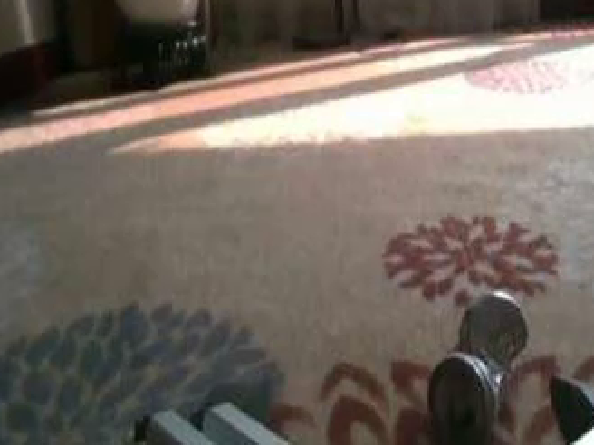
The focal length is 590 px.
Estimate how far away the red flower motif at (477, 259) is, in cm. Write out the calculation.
True size ≈ 20.3 cm
Edge pixels: (384, 264), (556, 256)
Size in the image = sqrt((556 - 384)^2 + (264 - 256)^2) = 172 px
Distance = focal length * true size / size in the image = 590 * 20.3 / 172 = 69.6 cm
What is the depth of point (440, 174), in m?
0.939
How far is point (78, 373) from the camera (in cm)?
55.9
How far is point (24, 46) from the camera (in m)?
1.796
